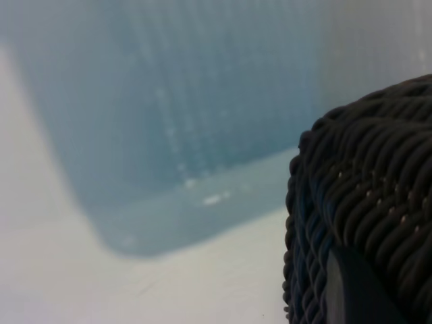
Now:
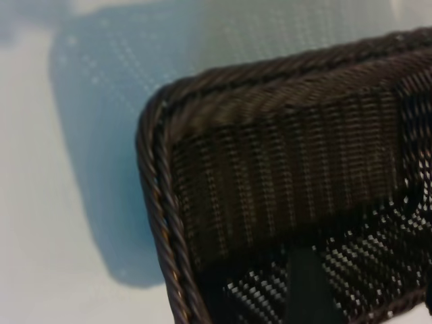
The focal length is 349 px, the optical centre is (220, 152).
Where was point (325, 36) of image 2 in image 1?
out of view
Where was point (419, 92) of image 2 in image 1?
out of view
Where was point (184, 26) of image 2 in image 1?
out of view
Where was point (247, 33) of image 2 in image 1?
out of view
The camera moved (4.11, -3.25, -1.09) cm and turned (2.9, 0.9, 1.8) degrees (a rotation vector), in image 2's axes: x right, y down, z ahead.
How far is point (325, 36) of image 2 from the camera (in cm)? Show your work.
In image 1: out of view, so can't triangulate
Depth by eye ≈ 31.0 cm
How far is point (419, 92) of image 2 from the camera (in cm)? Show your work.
In image 1: out of view, so can't triangulate
Depth by eye ≈ 32.4 cm
